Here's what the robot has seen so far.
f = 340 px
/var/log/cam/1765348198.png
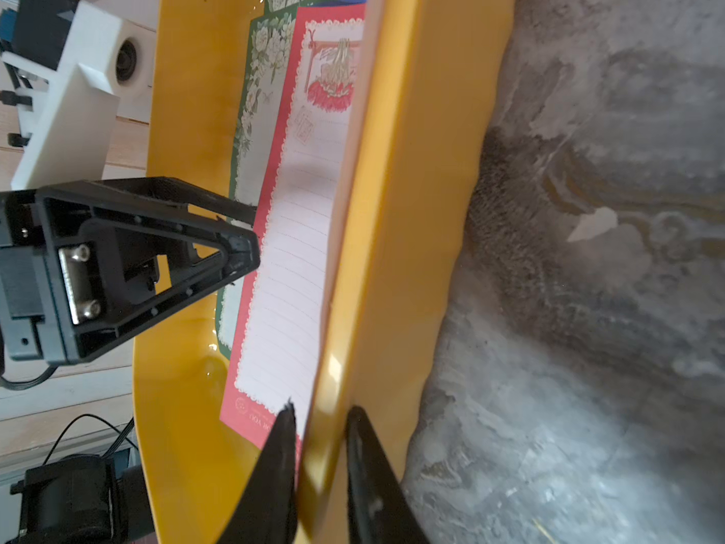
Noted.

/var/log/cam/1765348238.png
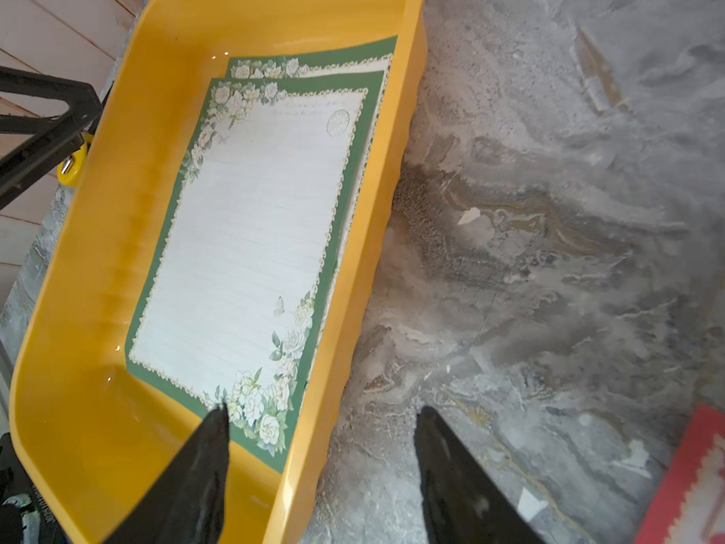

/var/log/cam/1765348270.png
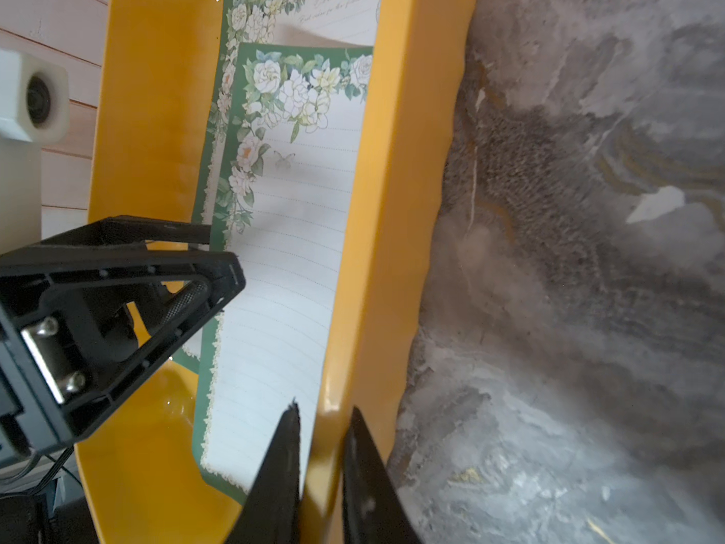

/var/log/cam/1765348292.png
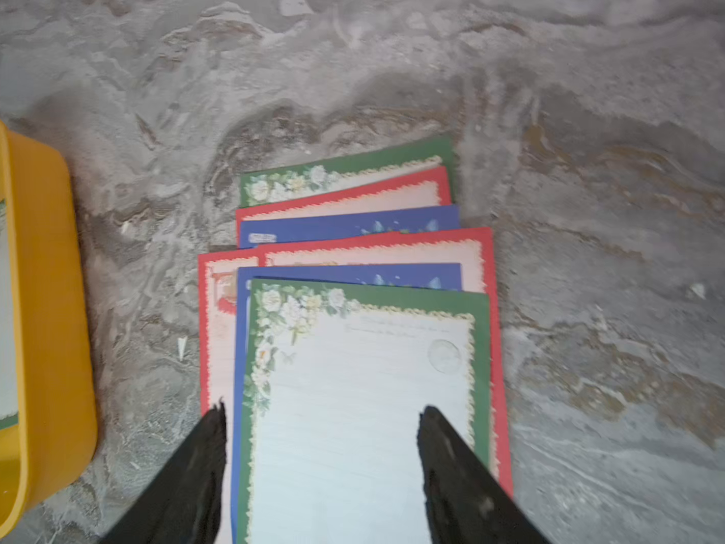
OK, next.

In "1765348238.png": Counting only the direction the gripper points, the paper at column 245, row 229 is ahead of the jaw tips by 17 centimetres.
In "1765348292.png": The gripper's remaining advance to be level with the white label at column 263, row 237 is 19 centimetres.
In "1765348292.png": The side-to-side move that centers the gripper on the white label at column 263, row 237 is 5 centimetres to the left.
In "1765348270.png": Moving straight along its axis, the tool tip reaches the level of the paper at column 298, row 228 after 10 centimetres.
